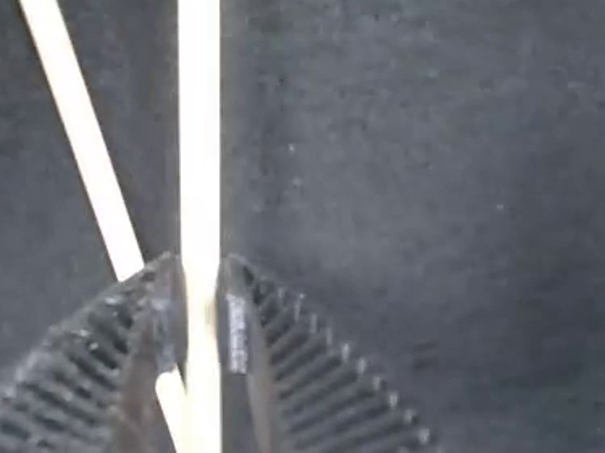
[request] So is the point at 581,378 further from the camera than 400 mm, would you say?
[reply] No
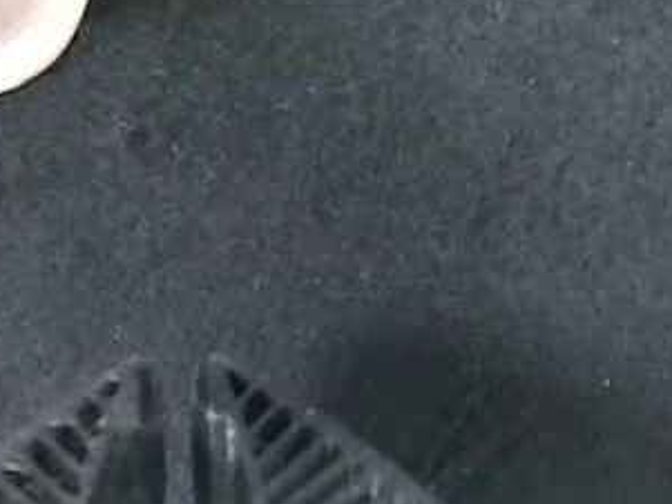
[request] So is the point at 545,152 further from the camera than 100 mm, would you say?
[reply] Yes
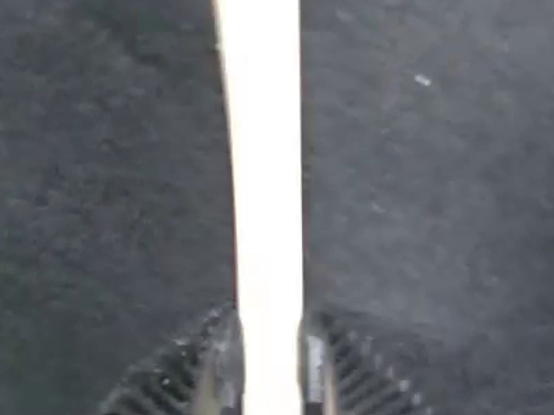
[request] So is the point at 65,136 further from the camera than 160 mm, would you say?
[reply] No
